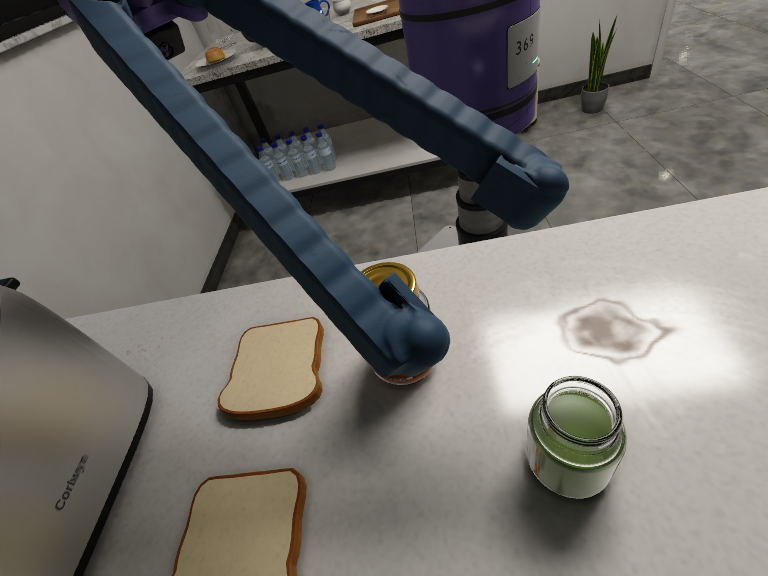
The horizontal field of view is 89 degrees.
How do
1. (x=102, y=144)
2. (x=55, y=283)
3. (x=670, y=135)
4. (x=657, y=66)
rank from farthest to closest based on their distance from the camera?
(x=657, y=66) > (x=670, y=135) > (x=102, y=144) > (x=55, y=283)

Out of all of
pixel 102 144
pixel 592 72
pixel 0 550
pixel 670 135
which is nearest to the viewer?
pixel 0 550

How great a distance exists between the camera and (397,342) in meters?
0.17

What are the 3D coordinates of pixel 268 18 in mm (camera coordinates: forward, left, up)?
(244, 72, 168)

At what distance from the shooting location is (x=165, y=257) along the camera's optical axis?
1.73 meters

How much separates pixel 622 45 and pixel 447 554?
3.10m

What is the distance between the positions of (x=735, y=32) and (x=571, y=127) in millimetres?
1593

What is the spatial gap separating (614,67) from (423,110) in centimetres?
301.2

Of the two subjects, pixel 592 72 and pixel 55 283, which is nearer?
pixel 55 283

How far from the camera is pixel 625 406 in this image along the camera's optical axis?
321 mm

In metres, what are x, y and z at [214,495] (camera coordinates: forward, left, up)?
(0.334, 0.145, -0.178)

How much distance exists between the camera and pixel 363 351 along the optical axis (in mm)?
194

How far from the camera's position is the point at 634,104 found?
7.790 ft

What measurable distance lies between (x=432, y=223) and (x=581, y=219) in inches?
27.41

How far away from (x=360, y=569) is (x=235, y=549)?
99 mm

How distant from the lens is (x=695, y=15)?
3078mm

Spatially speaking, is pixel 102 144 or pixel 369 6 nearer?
pixel 102 144

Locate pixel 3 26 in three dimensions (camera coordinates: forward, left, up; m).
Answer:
(1.182, 1.153, 0.793)

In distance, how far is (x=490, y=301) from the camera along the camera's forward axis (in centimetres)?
42.7

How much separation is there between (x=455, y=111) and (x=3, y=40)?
1662 mm

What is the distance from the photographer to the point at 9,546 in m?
0.27

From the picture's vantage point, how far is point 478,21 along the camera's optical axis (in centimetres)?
73.7

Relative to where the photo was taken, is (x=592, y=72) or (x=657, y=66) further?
(x=657, y=66)
